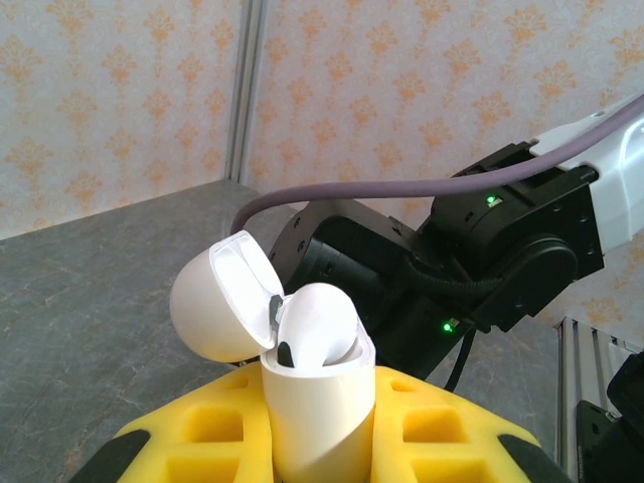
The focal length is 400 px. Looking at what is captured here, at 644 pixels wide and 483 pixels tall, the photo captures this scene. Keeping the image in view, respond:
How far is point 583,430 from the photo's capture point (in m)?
0.446

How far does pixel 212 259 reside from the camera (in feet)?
0.261

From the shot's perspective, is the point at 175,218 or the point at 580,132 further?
the point at 175,218

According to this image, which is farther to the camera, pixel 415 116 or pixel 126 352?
pixel 415 116

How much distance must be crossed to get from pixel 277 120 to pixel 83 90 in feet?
1.215

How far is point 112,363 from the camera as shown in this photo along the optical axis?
396 millimetres

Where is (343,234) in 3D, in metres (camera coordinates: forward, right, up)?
(0.196, 0.013, 0.004)

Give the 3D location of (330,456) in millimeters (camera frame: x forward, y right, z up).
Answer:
(67, 2, -37)

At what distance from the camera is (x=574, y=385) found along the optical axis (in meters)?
0.516

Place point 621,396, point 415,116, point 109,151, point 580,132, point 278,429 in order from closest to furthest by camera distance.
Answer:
point 278,429 < point 580,132 < point 621,396 < point 109,151 < point 415,116

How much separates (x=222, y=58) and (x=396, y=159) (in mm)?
393

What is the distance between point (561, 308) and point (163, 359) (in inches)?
24.95

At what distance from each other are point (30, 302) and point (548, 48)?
2.487ft

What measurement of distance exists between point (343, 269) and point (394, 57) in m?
0.593

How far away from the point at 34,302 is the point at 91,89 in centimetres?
32.5

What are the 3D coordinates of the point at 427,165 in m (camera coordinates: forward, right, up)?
(0.709, 0.197, 0.138)

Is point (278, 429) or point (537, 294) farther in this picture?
point (537, 294)

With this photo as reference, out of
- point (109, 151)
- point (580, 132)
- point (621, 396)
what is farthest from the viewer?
point (109, 151)

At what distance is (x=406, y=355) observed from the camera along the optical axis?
0.232 m

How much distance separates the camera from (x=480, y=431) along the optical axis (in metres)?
0.064

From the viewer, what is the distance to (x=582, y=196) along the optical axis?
18.2 centimetres

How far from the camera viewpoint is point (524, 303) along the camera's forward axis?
7.77 inches

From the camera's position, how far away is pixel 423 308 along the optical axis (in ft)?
0.733
